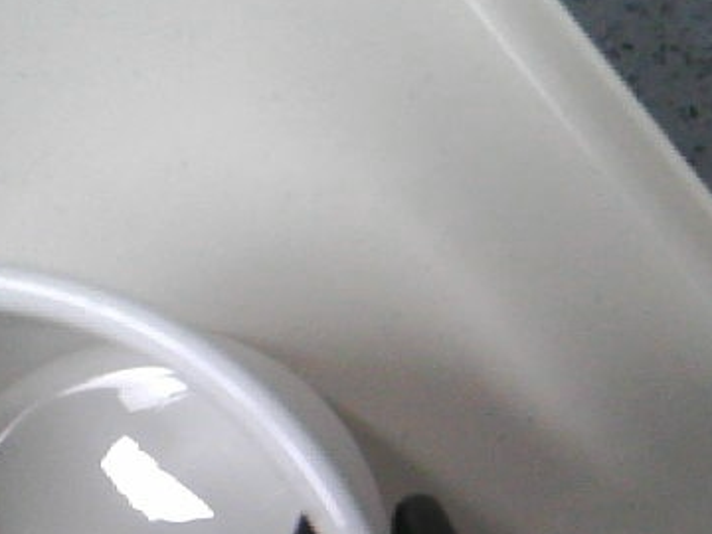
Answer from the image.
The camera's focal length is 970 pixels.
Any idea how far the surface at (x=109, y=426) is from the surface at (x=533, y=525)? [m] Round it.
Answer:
About 0.08 m
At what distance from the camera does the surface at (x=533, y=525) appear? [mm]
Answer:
About 184 mm
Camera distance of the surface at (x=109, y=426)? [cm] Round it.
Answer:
About 17 cm
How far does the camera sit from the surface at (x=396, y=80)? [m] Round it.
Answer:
About 0.19 m
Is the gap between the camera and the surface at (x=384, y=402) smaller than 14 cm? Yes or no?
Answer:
No
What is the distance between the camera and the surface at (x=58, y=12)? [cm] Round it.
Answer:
About 19 cm
